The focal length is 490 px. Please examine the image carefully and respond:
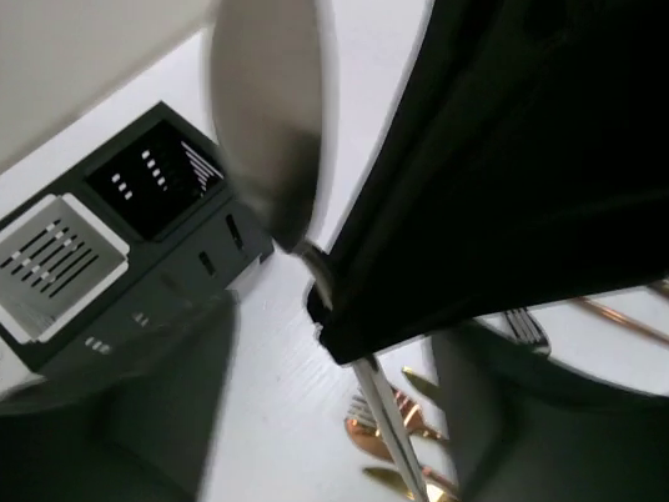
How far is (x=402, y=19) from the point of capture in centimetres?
60.4

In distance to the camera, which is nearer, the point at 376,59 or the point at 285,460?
the point at 285,460

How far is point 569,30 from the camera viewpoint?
7.0cm

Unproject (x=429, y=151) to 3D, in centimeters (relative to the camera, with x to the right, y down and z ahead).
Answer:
(1.7, -1.8, 8.8)

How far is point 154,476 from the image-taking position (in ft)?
0.304

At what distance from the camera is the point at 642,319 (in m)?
0.441

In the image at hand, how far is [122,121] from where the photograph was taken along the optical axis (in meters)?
0.536

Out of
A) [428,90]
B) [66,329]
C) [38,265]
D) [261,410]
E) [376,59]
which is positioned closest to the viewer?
[428,90]

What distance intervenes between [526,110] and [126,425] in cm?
8.4

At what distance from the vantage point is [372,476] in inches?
15.29

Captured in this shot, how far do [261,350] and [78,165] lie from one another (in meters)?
0.207

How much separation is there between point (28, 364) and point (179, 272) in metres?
0.107

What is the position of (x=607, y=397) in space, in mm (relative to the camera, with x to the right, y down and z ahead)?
(38, 20, 66)

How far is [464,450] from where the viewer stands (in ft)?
0.340

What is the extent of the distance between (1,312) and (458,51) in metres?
0.330

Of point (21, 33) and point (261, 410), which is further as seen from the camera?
point (21, 33)

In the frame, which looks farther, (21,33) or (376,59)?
(376,59)

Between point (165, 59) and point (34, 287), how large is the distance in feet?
1.058

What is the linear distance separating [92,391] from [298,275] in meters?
0.384

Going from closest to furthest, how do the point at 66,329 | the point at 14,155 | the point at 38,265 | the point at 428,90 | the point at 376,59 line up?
the point at 428,90 < the point at 66,329 < the point at 38,265 < the point at 14,155 < the point at 376,59

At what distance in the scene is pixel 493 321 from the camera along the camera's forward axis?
17.26 inches

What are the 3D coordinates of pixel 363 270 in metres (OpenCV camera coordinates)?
(0.006, 0.004, 0.101)

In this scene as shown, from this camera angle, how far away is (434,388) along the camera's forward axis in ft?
1.365
